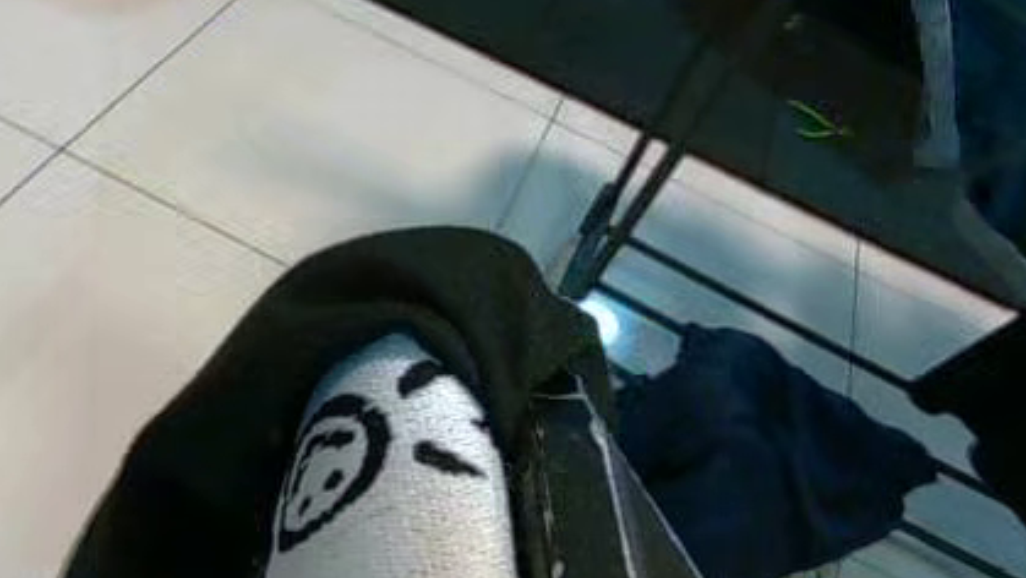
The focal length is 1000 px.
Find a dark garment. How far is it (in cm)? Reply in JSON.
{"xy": [772, 476], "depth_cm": 101.5}
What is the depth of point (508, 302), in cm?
9.5
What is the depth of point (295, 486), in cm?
8.2
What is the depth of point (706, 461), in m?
1.02
